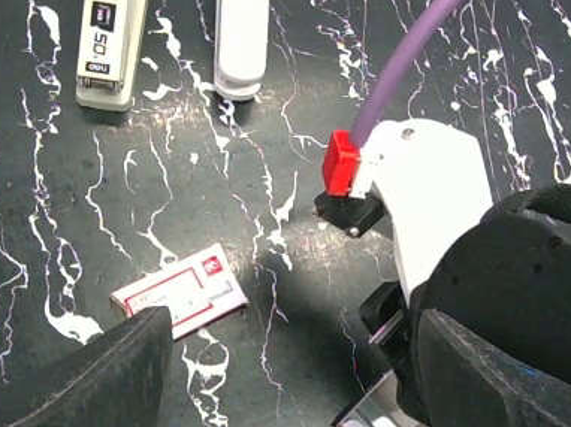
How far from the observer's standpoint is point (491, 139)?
41.8 cm

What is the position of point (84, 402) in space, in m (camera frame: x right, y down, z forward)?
(-0.032, 0.030, 0.092)

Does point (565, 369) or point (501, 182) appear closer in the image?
point (565, 369)

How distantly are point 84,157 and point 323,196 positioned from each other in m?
0.176

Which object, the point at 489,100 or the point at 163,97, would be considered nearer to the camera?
the point at 163,97

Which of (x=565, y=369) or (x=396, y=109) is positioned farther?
(x=396, y=109)

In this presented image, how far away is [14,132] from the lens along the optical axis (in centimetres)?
35.0

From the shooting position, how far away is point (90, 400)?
0.094m

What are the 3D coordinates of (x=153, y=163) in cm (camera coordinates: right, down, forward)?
(-8.0, -3.0, 36.2)

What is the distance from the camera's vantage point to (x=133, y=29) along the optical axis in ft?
1.230

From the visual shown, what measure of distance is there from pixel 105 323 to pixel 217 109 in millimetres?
150

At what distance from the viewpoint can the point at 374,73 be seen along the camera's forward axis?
0.413 metres

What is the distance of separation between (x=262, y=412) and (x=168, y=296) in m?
0.087

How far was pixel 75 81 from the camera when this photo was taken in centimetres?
36.6

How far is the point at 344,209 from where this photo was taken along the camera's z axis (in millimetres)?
236

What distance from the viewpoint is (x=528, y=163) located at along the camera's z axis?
16.48 inches

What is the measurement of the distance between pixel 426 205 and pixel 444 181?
0.013 m

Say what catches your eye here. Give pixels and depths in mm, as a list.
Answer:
- white stick [241, 3]: 354 mm
- stapler [111, 17]: 338 mm
